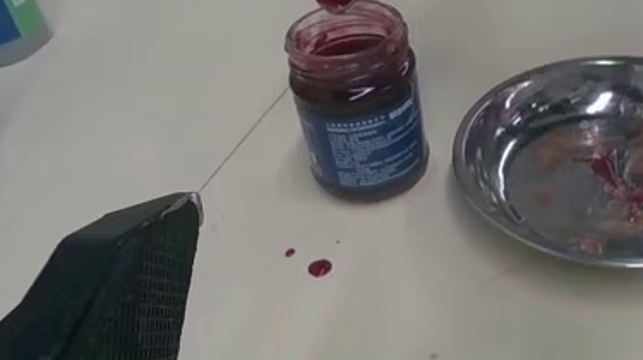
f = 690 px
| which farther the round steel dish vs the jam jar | the round steel dish |
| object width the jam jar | 52 millimeters |
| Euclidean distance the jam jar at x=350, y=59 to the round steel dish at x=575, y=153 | 118 millimeters |
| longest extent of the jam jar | 86 millimeters |
